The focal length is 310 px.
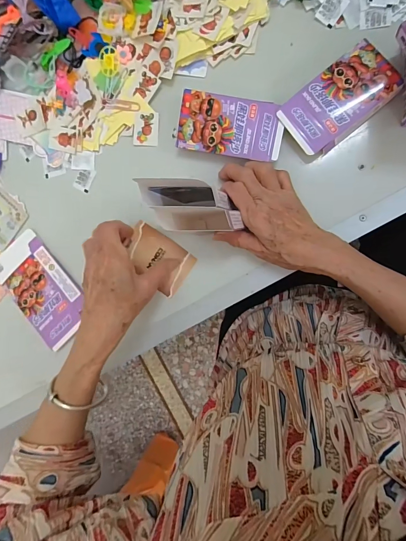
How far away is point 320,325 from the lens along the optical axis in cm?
37.2

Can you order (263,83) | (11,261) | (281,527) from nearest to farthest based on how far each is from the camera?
(281,527)
(263,83)
(11,261)

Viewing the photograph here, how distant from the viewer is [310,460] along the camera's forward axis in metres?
0.21

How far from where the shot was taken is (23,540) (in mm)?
276

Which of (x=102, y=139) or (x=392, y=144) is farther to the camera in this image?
(x=102, y=139)

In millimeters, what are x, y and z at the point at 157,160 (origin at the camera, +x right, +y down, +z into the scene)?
(-54, -140, 393)

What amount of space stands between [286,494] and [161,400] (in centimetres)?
99.4

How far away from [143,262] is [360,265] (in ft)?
0.83

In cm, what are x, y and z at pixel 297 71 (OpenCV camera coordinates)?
(11.0, -23.0, 33.3)

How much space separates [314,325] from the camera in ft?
1.24

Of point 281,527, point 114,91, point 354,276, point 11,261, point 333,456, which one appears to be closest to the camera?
point 281,527

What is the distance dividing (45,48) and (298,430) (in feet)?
1.67

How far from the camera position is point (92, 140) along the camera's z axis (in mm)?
411

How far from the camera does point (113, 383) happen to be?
118.5cm

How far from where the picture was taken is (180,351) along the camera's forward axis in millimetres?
1105

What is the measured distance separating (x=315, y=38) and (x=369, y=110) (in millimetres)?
109

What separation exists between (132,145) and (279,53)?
0.689 ft

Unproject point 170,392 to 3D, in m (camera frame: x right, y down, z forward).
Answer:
(-0.100, 0.409, 1.118)

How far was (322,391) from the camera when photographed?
0.26 metres

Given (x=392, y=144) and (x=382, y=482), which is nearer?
(x=382, y=482)

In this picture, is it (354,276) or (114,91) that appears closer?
(354,276)

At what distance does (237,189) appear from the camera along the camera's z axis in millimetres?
330

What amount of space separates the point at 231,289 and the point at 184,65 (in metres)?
0.28
